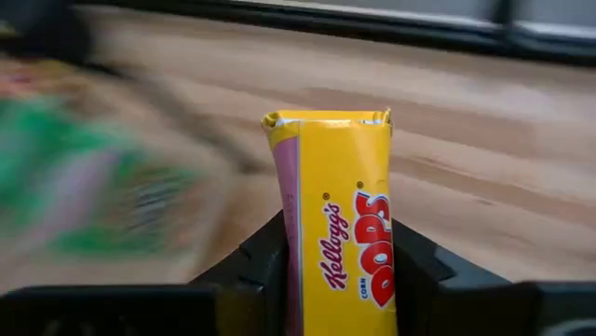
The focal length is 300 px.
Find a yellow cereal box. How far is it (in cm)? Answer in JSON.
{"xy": [340, 232], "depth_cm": 7.1}
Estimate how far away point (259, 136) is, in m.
0.351
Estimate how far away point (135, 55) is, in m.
0.453
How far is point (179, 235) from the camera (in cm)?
31.8
